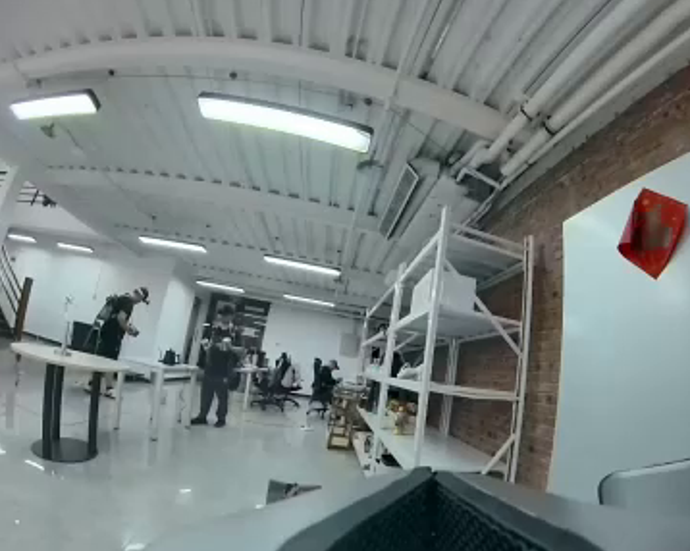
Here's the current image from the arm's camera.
Could you tell me how far apart pixel x=263, y=430 and pixel x=638, y=363 really are? (Unit: m) Roughly is fine. Number only.
4.4
please estimate depth for pixel x=638, y=363
(Unit: m) Roughly is fine. Number only.
0.3
depth check: pixel x=565, y=157 vs pixel x=478, y=372, which is farther
pixel x=478, y=372
At what distance from the camera does pixel x=557, y=261 appear? (Unit: m) Roughly is fine. Number only.
1.4
